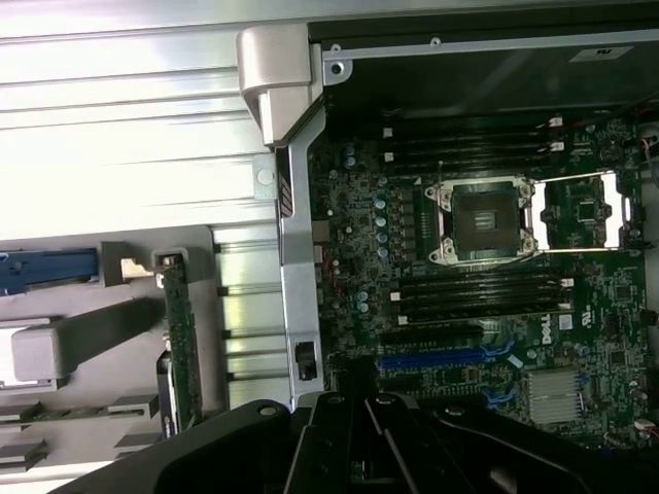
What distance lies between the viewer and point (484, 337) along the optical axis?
35.8cm

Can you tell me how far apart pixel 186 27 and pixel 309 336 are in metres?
0.316

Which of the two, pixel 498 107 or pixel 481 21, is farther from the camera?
pixel 498 107

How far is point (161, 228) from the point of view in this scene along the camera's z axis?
0.367 meters

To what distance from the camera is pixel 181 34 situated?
1.195ft

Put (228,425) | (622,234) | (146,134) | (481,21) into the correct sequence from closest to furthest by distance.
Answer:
(228,425), (481,21), (622,234), (146,134)

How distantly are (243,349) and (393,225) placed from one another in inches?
7.00

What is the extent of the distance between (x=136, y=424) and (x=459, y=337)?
0.303m

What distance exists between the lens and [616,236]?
30.8 cm

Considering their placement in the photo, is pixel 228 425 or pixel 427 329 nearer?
pixel 228 425

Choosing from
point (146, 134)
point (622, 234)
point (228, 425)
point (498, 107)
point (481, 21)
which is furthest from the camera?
point (146, 134)

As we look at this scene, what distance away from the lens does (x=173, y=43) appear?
1.196ft

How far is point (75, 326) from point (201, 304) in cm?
12.8

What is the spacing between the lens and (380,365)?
0.357 m

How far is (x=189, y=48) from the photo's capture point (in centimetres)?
36.5

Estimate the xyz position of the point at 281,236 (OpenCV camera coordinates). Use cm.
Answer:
(-2.5, -0.9, 21.8)

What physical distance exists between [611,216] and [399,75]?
20.5cm

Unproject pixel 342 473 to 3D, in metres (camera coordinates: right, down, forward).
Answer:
(0.003, 0.040, 0.073)

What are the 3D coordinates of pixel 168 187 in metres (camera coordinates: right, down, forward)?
(-0.146, -0.059, 0.370)

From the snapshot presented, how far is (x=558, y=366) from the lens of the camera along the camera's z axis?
36.1 centimetres

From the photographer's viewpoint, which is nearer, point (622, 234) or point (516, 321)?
point (622, 234)

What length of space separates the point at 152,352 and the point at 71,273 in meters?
0.109

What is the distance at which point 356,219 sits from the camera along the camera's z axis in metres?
0.353
